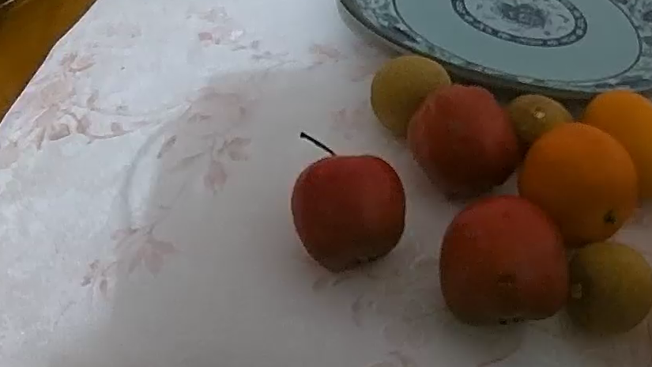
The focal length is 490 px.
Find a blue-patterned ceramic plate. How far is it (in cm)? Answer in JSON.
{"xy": [518, 9], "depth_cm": 21.0}
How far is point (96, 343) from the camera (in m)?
0.119
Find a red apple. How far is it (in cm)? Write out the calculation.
Pixel: (347, 202)
Endpoints: (295, 227), (403, 190)
Size in pixels = √((403 - 295)² + (227 - 190)²) = 114 px
True size ≈ 2.8 cm
Distance = focal length · true size / size in pixels = 490 · 2.8 / 114 = 12.0 cm
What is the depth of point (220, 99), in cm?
17.6
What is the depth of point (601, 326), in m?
0.114
